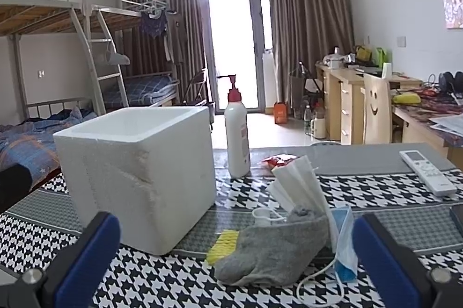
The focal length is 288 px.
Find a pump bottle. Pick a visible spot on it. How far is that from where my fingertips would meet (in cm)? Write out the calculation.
Where the fingertips would meet: at (237, 212), depth ≈ 12.9 cm
Pump bottle: at (237, 133), depth ≈ 53.6 cm
Ahead = object depth − fingertip depth = 53.6 − 12.9 = 40.7 cm
Right of the fingertips ≈ 0.3 cm
Down from the fingertips ≈ -3.7 cm
Total distance = √(ahead² + right² + down²) = √(40.7² + 0.3² + (-3.7)²) = 40.9 cm
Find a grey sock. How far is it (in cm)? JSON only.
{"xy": [272, 257], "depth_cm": 28.5}
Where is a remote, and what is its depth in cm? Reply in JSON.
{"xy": [427, 172], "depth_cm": 44.5}
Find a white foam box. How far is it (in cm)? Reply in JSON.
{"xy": [141, 177], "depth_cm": 31.1}
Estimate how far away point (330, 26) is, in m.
3.632
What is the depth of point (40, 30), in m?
2.297
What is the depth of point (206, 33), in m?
4.014
